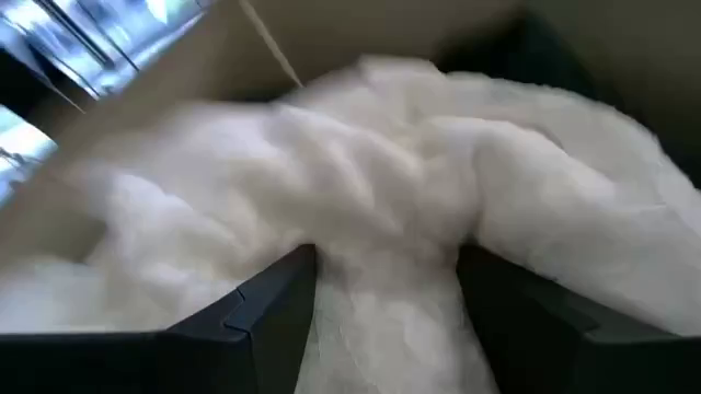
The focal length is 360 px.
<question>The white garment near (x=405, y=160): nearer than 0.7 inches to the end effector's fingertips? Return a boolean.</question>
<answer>False</answer>
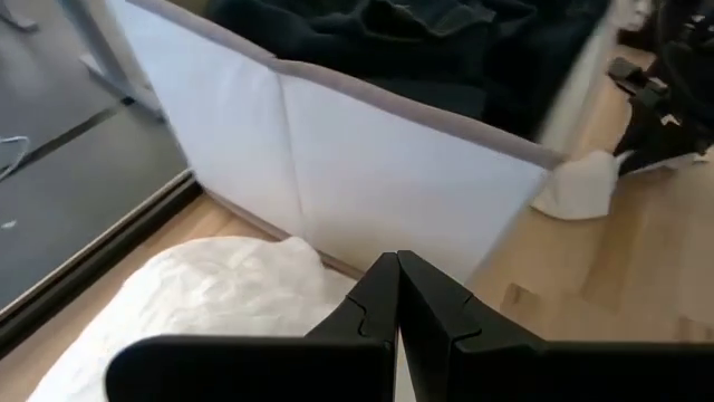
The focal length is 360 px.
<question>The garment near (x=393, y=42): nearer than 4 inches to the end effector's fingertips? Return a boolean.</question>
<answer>False</answer>
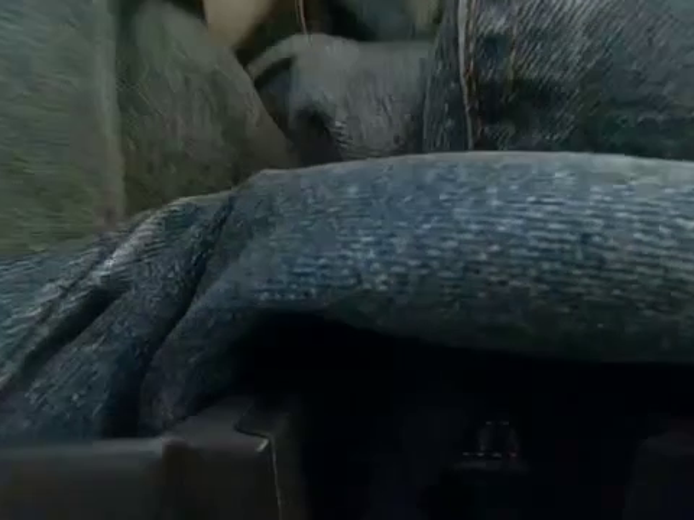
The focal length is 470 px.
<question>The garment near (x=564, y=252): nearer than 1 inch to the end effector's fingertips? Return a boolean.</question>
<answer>False</answer>
